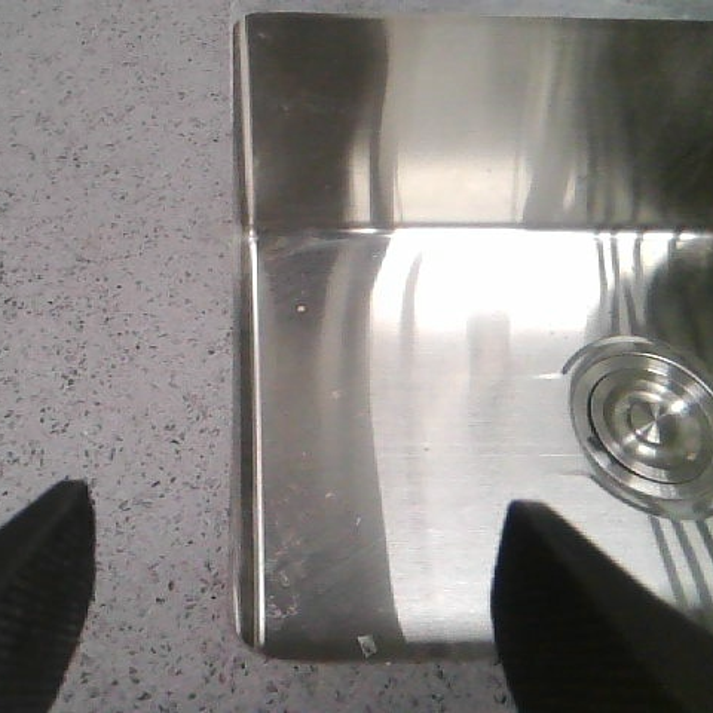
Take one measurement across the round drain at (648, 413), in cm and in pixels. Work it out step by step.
True size ≈ 13.1 cm
Edge pixels: (623, 338), (683, 517)
Apparent size = √((683 - 623)² + (517 - 338)²) = 189 px
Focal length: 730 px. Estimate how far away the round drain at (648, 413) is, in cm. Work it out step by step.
Distance from the camera = focal length × true size / apparent size = 730 × 13.1 / 189 = 50.6 cm
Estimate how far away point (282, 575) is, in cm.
42.1
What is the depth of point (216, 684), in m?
0.227
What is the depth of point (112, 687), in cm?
22.5
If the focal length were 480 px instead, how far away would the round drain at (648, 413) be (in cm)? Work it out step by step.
Distance from the camera = focal length × true size / apparent size = 480 × 13.1 / 189 = 33.3 cm
